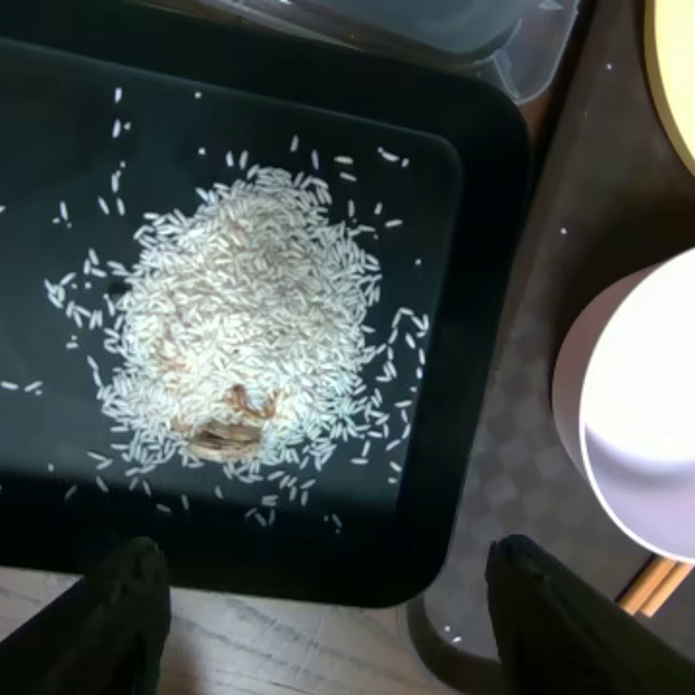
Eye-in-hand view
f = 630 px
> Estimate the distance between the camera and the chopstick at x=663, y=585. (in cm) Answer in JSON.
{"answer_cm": 27.8}
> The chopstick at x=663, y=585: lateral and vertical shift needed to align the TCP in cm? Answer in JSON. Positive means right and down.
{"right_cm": 15.2, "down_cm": 14.5}
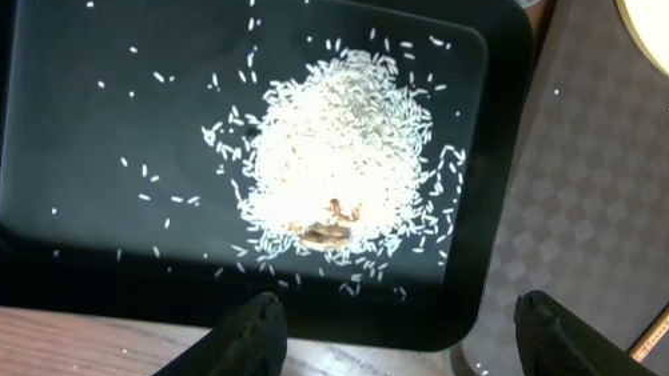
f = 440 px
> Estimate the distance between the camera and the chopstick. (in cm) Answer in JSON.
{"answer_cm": 28.3}
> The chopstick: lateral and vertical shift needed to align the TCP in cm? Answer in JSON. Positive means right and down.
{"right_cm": 16.3, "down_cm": 15.9}
